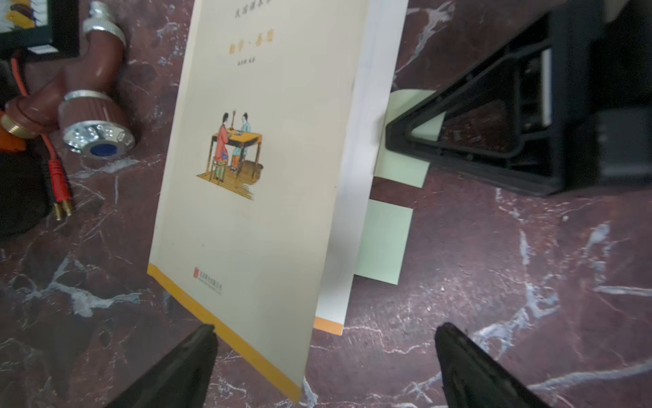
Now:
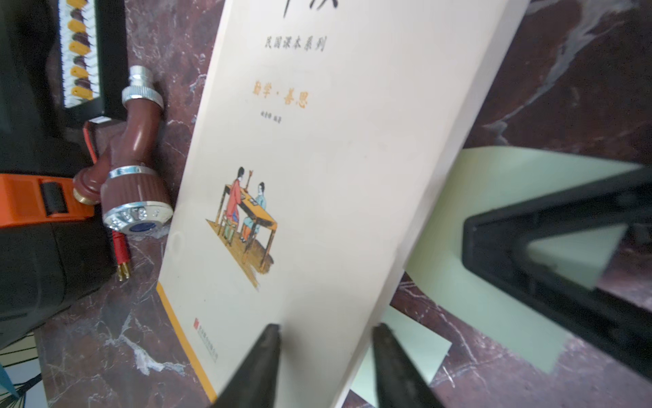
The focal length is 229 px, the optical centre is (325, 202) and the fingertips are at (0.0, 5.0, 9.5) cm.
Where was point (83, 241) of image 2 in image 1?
[15, 171]
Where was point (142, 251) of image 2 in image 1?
[89, 188]
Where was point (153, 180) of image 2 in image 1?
[117, 108]
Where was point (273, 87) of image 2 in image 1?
[245, 41]
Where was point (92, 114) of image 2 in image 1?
[33, 42]
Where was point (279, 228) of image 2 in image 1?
[264, 137]
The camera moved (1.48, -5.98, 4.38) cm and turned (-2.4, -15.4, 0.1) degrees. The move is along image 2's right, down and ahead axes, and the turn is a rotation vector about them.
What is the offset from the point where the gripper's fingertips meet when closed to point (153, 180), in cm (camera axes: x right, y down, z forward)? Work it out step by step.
Match in image 1: (117, 108)
Lens distortion: small, but non-square pixels can throw off triangulation
Depth ≈ 16.3 cm
Right of the camera = (x − centre x) × depth ÷ focal length = (153 − 325) × 16.3 ÷ 229 = -12.2 cm
Down from the camera = (y − centre y) × depth ÷ focal length = (180 − 202) × 16.3 ÷ 229 = -1.6 cm
From the fingertips = (right, down, depth) − fingertips = (-12.2, -1.6, 16.3) − (0.0, 5.0, 9.5) = (-12.2, -6.6, 6.8) cm
Is that point where the fingertips would close? no
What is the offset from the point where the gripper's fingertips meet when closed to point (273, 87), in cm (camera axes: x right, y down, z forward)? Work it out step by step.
Match in image 1: (245, 41)
Lens distortion: small, but non-square pixels can throw off triangulation
Depth ≈ 12.1 cm
Right of the camera ≈ -2.8 cm
Down from the camera ≈ -5.7 cm
From the fingertips = (right, down, depth) − fingertips = (-2.8, -5.7, 12.1) − (0.0, 5.0, 9.5) = (-2.8, -10.7, 2.6) cm
Is that point where the fingertips would close? no
